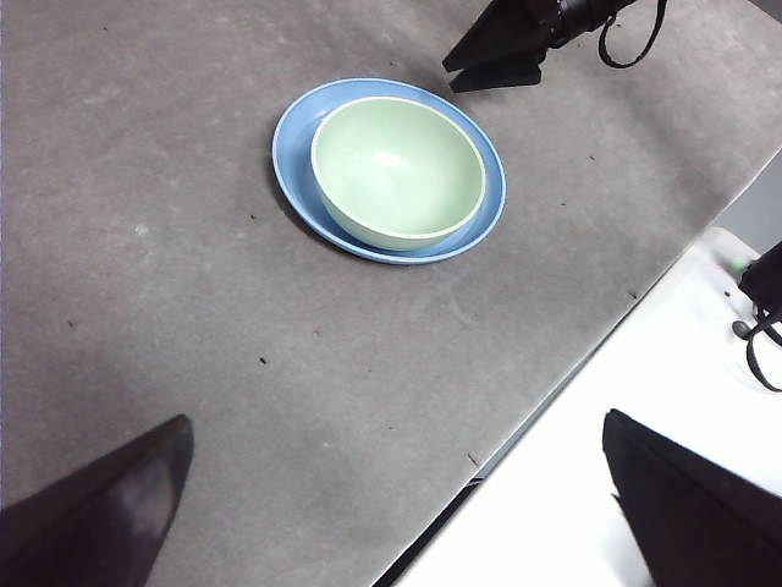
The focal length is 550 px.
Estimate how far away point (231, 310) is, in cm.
39.2
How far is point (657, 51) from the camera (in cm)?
69.9
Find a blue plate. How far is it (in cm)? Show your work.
Location: (302, 116)
Opposite edges: (282, 118), (494, 224)
Size in pixels = √((494 − 282)² + (224 − 118)²) = 237 px
Real size ≈ 19.7 cm
Distance = focal length × real size / size in pixels = 550 × 19.7 / 237 = 45.7 cm
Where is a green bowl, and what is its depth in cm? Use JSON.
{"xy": [400, 174], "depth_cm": 49.0}
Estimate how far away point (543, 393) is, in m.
0.417
